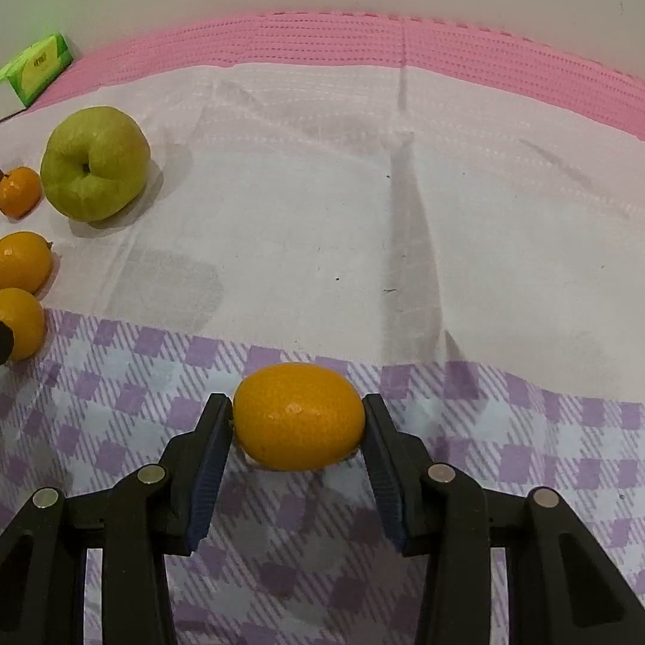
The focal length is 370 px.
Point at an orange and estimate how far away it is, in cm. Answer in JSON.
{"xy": [297, 415], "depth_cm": 9.8}
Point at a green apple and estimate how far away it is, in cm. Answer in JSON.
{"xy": [96, 157], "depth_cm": 15.1}
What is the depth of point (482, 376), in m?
0.11
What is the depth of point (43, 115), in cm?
29.8
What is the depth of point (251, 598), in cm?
9.8
